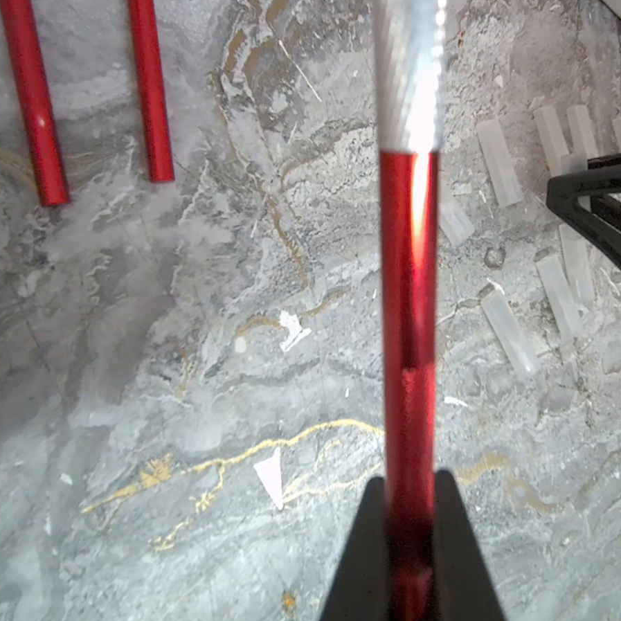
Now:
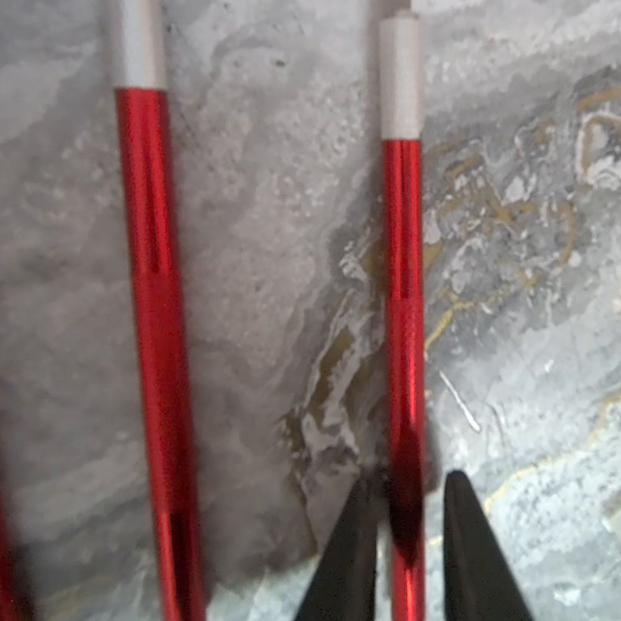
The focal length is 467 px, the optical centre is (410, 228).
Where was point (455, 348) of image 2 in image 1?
[302, 53]
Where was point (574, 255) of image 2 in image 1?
[360, 17]
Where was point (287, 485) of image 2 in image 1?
[215, 113]
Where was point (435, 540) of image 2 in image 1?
[305, 161]
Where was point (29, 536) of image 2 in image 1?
[61, 114]
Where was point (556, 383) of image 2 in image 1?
[360, 83]
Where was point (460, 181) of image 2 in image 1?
out of view
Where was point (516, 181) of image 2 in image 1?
out of view
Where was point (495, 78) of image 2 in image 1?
out of view
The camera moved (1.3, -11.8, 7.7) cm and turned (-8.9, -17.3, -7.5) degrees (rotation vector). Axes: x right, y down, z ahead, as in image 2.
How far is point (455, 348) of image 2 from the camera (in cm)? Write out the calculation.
Match in image 1: (302, 53)
Lens distortion: small, but non-square pixels can throw off triangulation
Depth by eye ≈ 9.8 cm
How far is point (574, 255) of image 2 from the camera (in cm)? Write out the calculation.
Match in image 1: (360, 17)
Lens distortion: small, but non-square pixels can throw off triangulation
Depth by eye ≈ 10.3 cm
